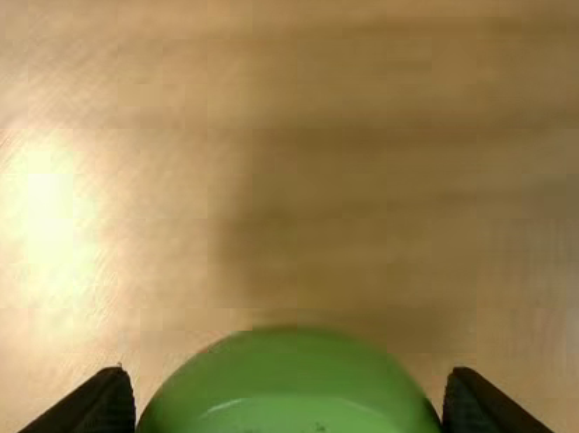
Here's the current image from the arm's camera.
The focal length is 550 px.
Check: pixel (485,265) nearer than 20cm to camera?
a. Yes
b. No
a
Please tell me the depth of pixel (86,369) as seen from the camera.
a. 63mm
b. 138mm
b
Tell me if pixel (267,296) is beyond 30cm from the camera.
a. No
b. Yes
a
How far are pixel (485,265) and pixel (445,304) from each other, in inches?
0.5in
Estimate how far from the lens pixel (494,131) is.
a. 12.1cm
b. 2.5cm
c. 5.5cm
a
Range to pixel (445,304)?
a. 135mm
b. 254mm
a
